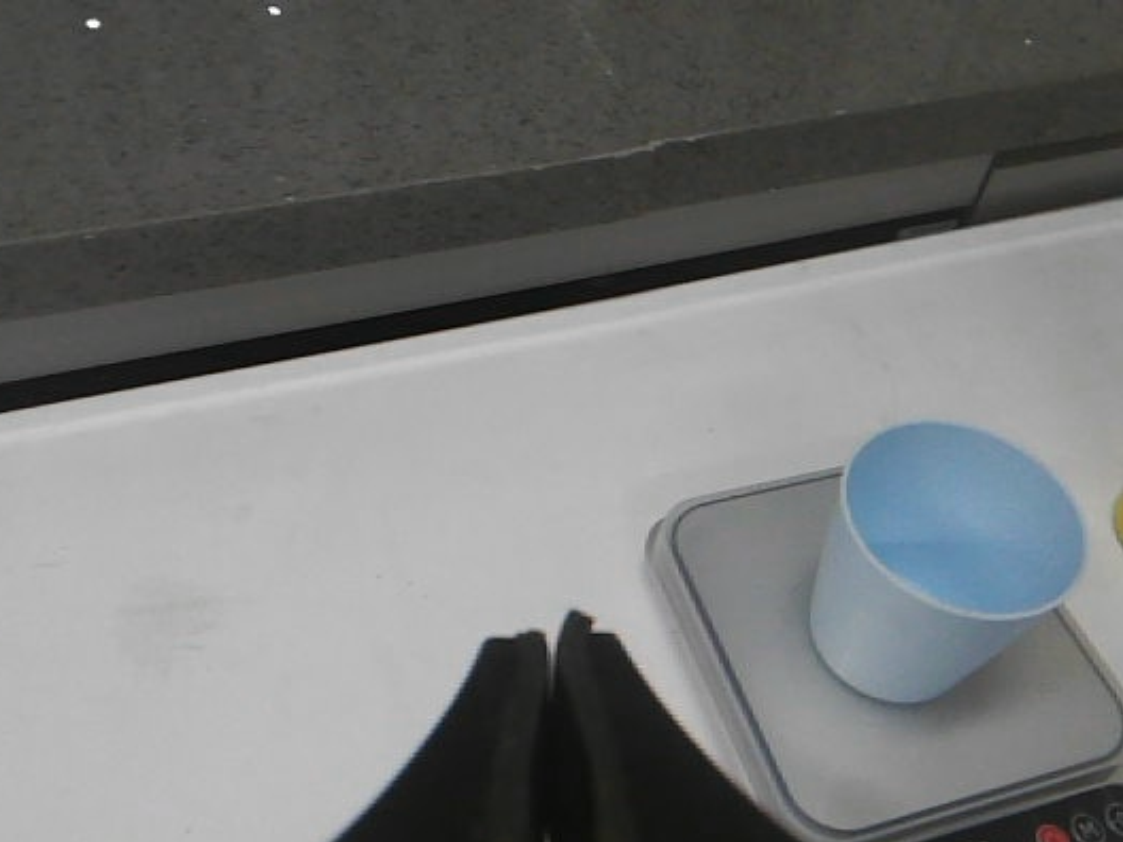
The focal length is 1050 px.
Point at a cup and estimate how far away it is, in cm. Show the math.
Location: (956, 541)
Edges: (815, 644), (1036, 461)
Span in pixels = sqrt((1036 - 815)^2 + (644 - 461)^2) = 287 px
Real span ≈ 9.6 cm
Distance from the camera = focal length * real span / span in pixels = 1050 * 9.6 / 287 = 35.1 cm
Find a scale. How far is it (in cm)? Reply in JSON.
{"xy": [1002, 806], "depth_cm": 36.1}
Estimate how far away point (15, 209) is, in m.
0.41
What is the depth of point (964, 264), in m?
0.57
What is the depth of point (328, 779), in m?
0.38
